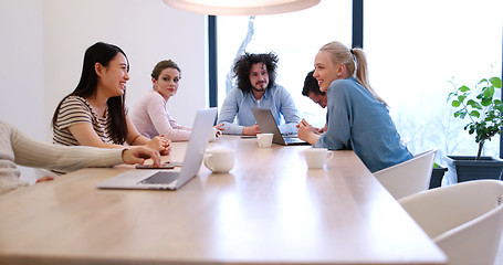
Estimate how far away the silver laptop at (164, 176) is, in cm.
144.5
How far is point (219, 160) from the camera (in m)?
1.618
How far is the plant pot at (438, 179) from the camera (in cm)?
437.1
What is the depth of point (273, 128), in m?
2.855
